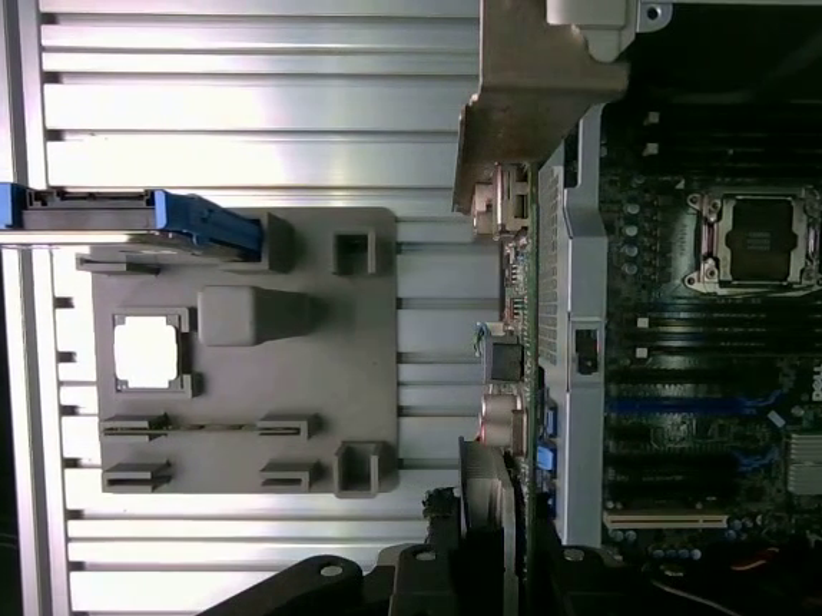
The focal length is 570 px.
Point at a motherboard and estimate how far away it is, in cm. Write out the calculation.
Location: (762, 222)
Opposite edges: (758, 106), (758, 540)
Size in the image = 540 - 106 = 434 px
Real size: about 30.8 cm
Depth = focal length * real size / size in the image = 570 * 30.8 / 434 = 40.5 cm
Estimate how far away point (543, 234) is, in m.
0.310
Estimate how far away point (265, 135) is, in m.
0.403
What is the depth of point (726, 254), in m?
0.390
